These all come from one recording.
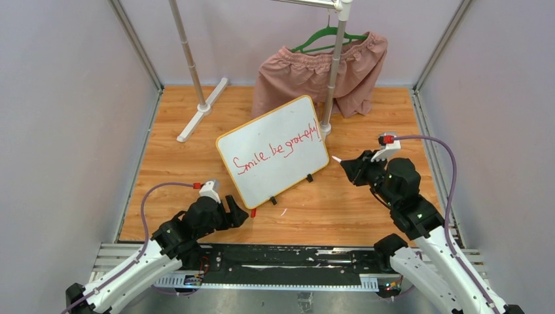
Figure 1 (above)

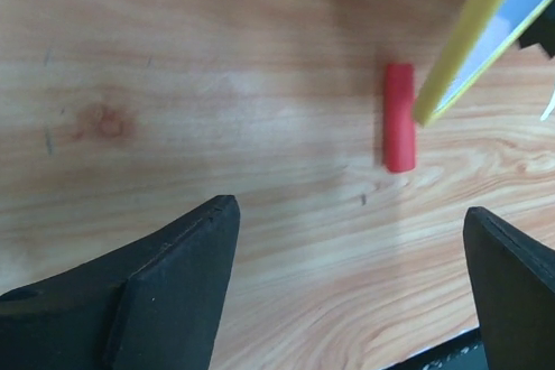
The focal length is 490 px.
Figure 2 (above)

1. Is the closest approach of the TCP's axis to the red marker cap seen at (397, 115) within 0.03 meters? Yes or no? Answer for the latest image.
Yes.
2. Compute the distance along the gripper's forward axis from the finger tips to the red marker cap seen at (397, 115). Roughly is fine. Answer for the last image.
0.05 meters.
